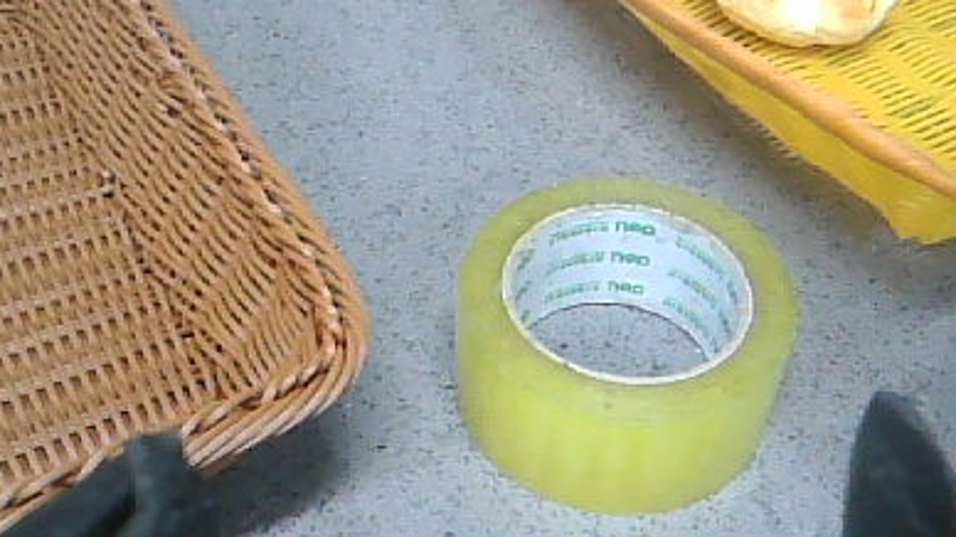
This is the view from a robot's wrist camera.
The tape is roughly 10.4 cm across.
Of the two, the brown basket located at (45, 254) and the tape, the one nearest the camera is the tape.
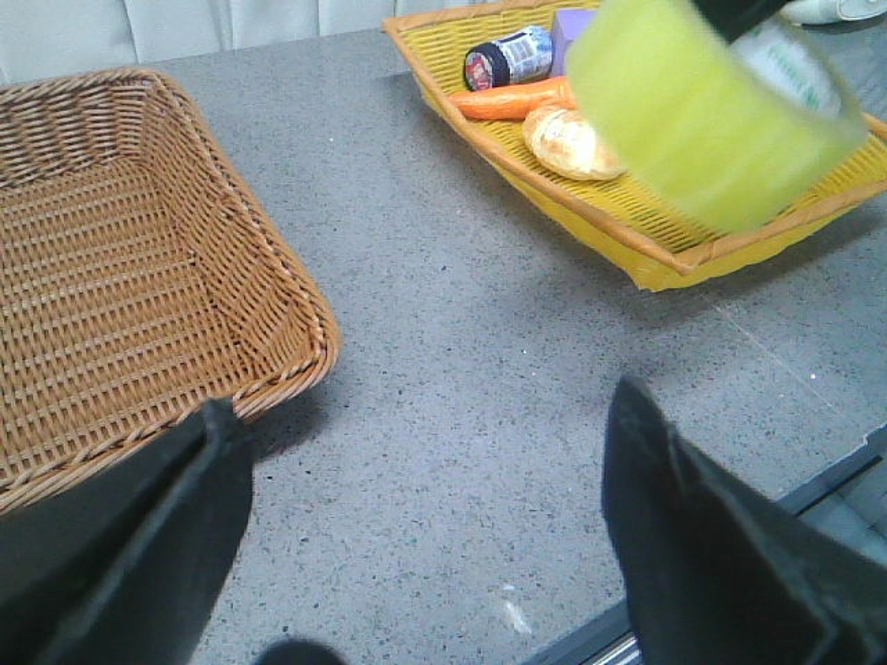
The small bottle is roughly 4.2 cm across.
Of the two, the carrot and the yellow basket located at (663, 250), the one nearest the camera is the yellow basket.
